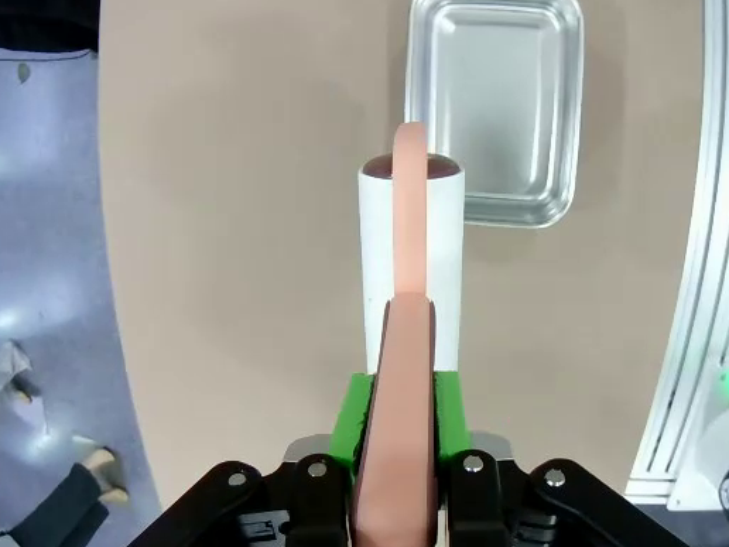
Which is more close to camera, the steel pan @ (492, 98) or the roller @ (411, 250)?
The roller
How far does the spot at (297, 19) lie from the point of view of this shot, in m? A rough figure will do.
0.42 metres
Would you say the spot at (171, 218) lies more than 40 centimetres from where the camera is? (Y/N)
Y
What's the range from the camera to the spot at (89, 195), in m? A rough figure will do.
1.55 metres
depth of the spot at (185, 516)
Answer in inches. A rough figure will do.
4 inches
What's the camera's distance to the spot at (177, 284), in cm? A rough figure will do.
53 centimetres
